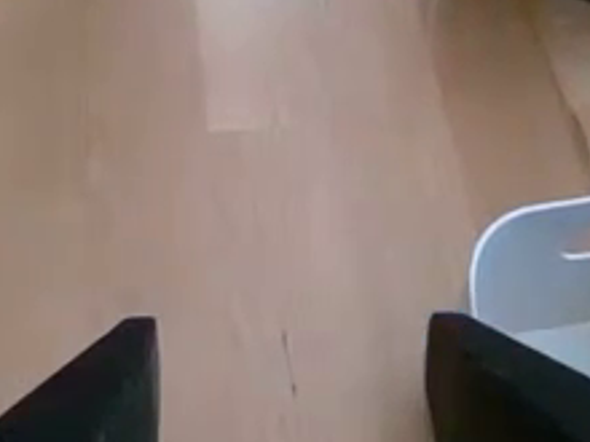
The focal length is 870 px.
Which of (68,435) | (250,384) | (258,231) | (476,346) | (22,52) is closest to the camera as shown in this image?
(68,435)

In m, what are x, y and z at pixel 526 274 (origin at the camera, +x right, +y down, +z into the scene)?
(0.067, 0.016, 0.263)

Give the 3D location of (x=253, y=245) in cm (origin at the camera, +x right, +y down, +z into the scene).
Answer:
(-1.6, 0.9, 31.4)

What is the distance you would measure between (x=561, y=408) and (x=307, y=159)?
0.847 feet

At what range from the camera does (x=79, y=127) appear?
1.088 ft

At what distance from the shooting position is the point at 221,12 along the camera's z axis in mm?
369

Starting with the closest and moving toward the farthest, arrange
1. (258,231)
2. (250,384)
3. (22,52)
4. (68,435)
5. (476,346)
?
(68,435) → (476,346) → (250,384) → (258,231) → (22,52)

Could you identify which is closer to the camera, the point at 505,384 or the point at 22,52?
the point at 505,384

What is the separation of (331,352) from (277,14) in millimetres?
152

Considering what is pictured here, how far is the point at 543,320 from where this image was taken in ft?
0.970

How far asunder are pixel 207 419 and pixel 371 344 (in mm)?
61

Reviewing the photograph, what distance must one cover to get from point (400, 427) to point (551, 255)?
0.075 metres

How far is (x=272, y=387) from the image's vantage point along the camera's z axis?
28.9cm

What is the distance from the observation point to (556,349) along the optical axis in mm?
301

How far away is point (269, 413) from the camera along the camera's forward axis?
0.284m

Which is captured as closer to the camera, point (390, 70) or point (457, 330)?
point (457, 330)

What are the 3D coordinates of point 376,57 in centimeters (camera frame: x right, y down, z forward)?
(3.3, -6.7, 36.3)

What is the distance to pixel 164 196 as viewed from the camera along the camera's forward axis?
0.320 meters

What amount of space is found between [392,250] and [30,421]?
0.253 meters

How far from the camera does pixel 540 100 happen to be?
1.179 feet

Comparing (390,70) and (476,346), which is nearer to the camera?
(476,346)

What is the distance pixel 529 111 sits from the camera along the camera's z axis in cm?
35.6
